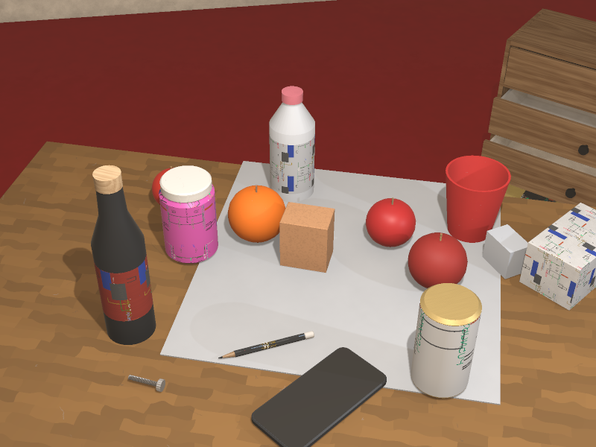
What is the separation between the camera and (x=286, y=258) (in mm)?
1132

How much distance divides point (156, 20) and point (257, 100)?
0.88 meters

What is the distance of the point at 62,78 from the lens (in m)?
3.47

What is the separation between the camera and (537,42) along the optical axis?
231.0 cm

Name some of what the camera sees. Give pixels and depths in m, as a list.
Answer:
- pencil (270, 345): 1.018 m
- jar (188, 214): 1.087 m

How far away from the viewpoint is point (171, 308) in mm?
1078

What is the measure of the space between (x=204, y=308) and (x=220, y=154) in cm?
199.8

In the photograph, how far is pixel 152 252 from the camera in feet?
3.82

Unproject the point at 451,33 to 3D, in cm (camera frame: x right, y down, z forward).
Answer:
(69.1, -85.1, 382.3)

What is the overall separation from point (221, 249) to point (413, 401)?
35.4 cm

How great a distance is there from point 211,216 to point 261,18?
2.98 meters

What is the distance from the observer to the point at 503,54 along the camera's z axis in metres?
3.67

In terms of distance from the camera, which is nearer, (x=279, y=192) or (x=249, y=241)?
(x=249, y=241)

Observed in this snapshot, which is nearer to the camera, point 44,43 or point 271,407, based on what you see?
point 271,407

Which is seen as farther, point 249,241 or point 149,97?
point 149,97

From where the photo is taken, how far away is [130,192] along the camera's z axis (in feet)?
4.18

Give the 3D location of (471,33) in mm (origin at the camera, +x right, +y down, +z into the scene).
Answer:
(781, -851, 3824)

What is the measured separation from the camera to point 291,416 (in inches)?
36.64
